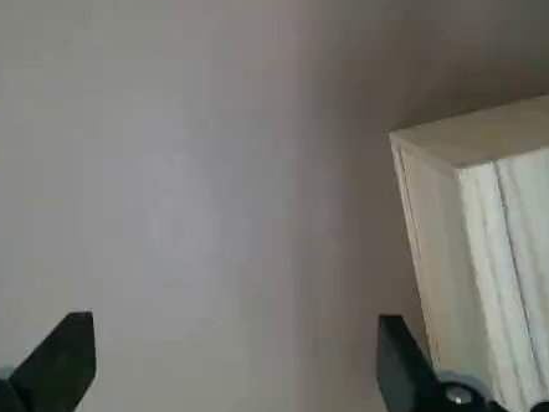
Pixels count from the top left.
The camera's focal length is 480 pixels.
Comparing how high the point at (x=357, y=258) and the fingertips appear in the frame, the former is higher.
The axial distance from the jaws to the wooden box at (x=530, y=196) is 0.199 m.
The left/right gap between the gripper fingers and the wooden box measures 0.200 m right.
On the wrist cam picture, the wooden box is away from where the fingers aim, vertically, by 0.003 m up.
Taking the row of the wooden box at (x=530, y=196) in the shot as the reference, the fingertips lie below it.
